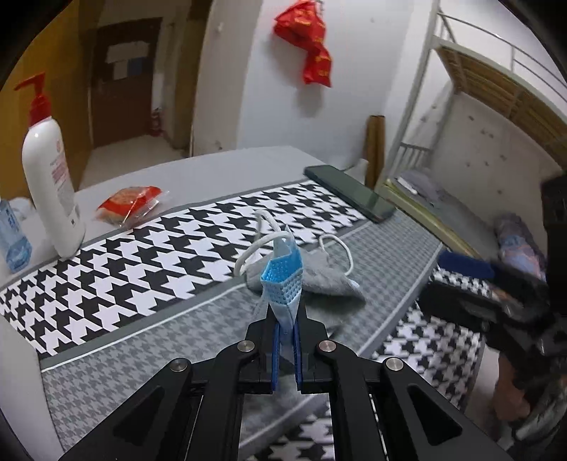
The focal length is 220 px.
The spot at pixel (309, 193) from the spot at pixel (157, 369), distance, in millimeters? 297
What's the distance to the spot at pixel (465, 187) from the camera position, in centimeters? 145.4
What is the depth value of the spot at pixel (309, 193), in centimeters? 32.7
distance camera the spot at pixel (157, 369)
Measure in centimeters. 11.4
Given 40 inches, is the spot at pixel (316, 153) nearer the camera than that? No.
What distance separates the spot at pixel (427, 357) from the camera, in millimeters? 154
